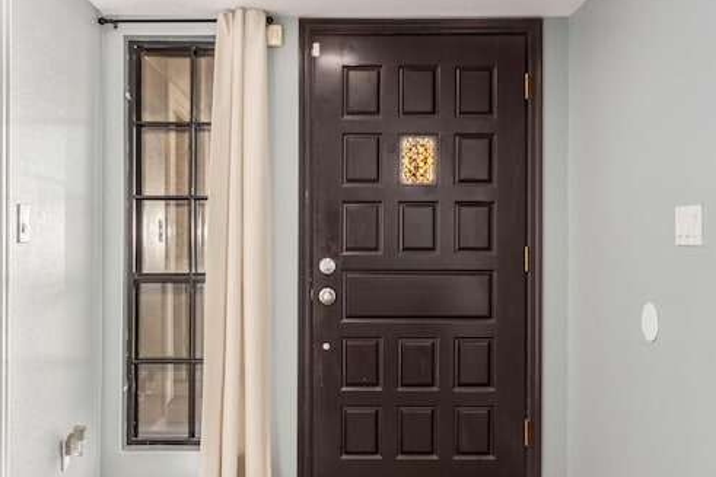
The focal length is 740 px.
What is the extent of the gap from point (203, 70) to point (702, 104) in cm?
220

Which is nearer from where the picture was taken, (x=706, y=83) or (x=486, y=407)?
(x=706, y=83)

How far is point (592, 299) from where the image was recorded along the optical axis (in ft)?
10.6

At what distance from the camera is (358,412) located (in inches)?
138

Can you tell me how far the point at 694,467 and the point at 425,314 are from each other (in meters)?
1.41

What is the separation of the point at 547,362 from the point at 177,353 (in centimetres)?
176

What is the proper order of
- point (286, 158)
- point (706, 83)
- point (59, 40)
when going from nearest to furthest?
point (706, 83) < point (59, 40) < point (286, 158)

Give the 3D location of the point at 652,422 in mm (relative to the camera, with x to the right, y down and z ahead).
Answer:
(1030, 643, 2666)

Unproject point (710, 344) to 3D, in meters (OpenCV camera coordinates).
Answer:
(1.04, 0.31, 2.25)

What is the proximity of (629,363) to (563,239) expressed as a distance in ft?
2.75

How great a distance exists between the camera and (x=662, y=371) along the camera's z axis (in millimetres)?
2572

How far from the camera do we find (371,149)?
11.5ft

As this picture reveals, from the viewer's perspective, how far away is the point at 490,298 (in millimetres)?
3537

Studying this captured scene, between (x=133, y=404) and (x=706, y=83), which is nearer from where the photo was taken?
(x=706, y=83)

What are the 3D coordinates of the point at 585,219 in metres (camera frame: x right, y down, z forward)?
(1.00, -0.08, 3.33)

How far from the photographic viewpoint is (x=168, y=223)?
11.6 feet

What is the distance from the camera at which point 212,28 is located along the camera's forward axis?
3.47m

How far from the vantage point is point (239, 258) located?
334 centimetres

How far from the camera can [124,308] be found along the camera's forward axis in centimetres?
349

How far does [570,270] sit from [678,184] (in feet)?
3.67

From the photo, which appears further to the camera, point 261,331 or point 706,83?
point 261,331

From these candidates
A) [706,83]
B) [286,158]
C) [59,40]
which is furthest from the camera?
[286,158]

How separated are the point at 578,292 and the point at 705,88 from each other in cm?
134
